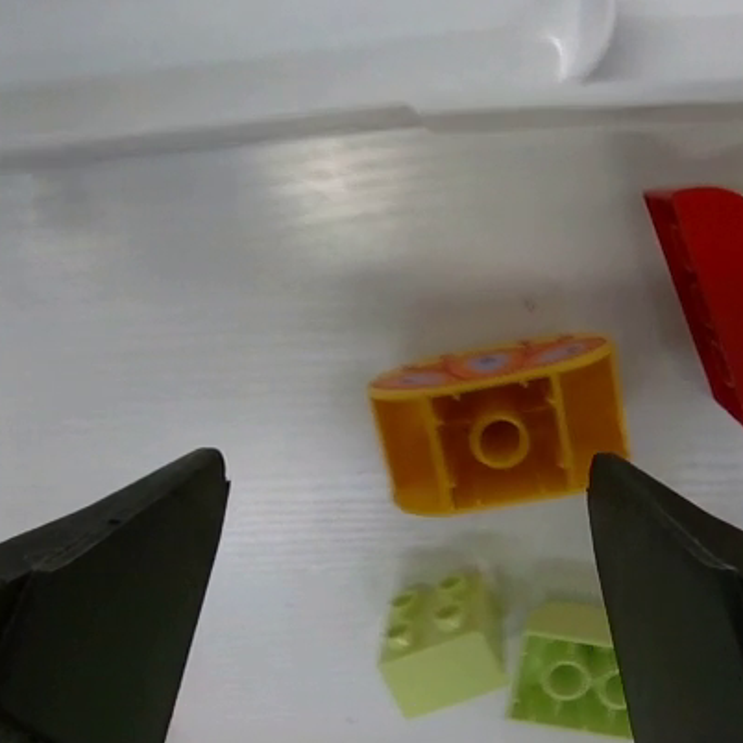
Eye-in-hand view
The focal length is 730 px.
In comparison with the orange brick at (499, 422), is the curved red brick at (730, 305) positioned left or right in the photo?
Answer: right
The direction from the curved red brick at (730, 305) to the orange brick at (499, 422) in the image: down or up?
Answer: down
